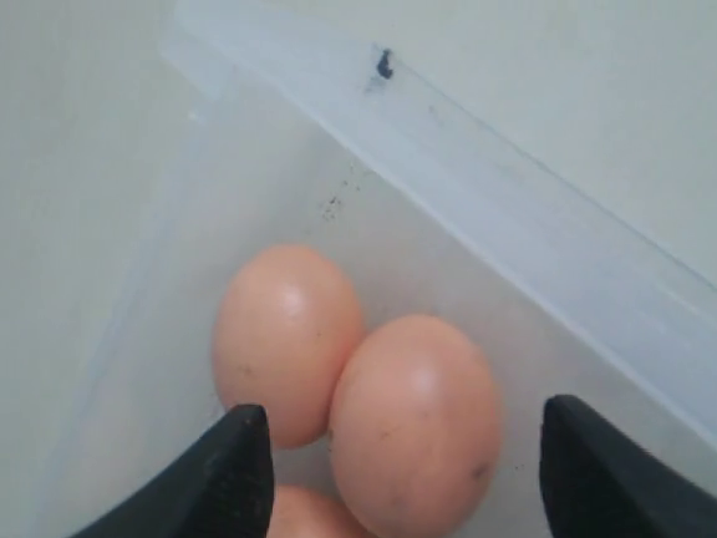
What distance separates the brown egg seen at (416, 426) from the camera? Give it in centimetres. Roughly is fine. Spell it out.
thirteen centimetres
